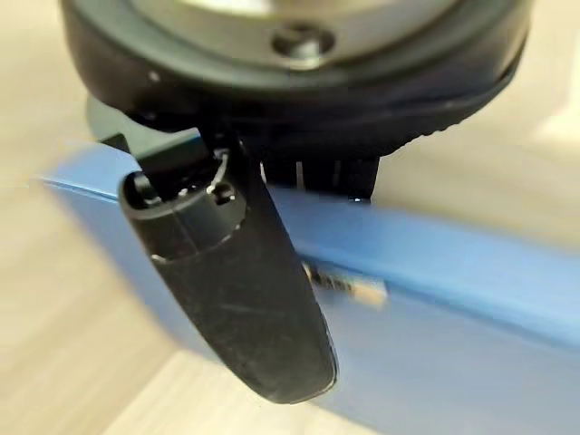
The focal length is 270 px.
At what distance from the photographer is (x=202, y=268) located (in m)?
0.060

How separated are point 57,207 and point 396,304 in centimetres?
17.8

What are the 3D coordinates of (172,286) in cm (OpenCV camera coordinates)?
(-2.6, 1.4, 6.2)

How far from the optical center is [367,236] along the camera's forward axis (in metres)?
0.097

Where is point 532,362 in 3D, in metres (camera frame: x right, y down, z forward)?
(0.084, 0.047, 0.092)

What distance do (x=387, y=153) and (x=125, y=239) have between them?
137 millimetres

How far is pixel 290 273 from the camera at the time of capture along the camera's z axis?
7.1 centimetres

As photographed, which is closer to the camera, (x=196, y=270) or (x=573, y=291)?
(x=196, y=270)

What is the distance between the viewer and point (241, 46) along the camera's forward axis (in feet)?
0.151

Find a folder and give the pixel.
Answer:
(470, 298)

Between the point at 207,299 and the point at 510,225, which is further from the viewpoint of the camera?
the point at 510,225

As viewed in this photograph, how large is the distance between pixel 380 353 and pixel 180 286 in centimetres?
10.4

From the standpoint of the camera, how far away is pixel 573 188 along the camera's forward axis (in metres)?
0.109

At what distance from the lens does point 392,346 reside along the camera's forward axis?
11.9 cm

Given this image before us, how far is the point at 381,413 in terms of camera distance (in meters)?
0.176

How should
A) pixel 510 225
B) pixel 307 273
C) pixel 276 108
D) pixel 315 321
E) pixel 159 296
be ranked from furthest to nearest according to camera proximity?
pixel 159 296 > pixel 510 225 > pixel 307 273 > pixel 315 321 > pixel 276 108

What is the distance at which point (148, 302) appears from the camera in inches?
8.71

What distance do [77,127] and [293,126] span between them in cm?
13.5
